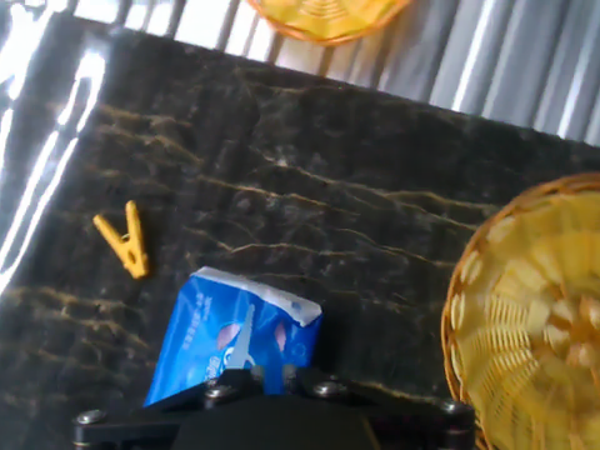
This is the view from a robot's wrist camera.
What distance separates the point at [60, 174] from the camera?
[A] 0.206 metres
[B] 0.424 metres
B
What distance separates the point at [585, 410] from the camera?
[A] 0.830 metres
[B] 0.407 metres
B
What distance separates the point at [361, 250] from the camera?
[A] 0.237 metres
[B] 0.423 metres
B
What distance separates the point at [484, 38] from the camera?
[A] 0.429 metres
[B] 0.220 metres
A
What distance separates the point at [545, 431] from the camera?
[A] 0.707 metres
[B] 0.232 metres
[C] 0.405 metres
C
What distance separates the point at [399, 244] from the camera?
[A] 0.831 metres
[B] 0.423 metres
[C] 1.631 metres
B
